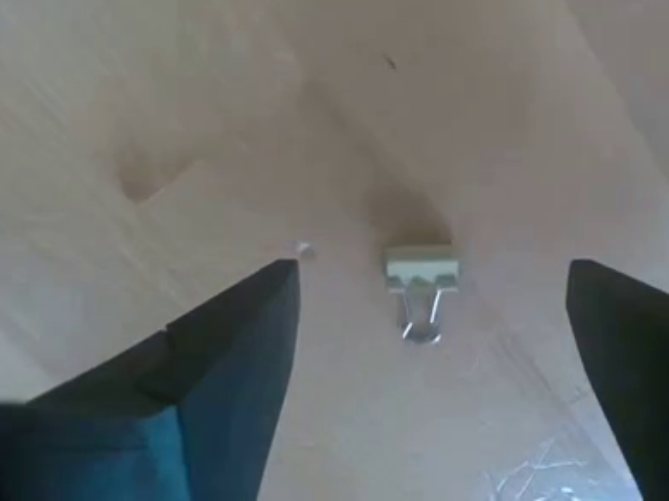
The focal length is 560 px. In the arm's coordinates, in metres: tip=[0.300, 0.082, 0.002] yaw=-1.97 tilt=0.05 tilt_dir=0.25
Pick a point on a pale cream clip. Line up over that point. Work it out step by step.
Pale cream clip: at (419, 268)
Spot straight below the gripper: (445, 262)
Gap right in the image ≈ -0.005 m
Gap up in the image ≈ -0.001 m
Image right, in the arm's axes = (cos(yaw), sin(yaw)) = (cos(-1.97), sin(-1.97)) = (-0.389, -0.921)
Image up, in the arm's axes = (-sin(yaw), cos(yaw)) = (0.921, -0.389)
Move = gap right × image right + gap up × image up = -0.005 × (-0.389, -0.921) + (-0.001) × (0.921, -0.389) = (0.001, 0.005) m
New position = tip + move = (0.300, 0.082) + (0.001, 0.005) = (0.301, 0.087) m
Distance to move = √(0.001² + 0.005²) = 0.005 m
Lined up to begin with (within 0.02 m)? 0.005 < 0.02, so yes
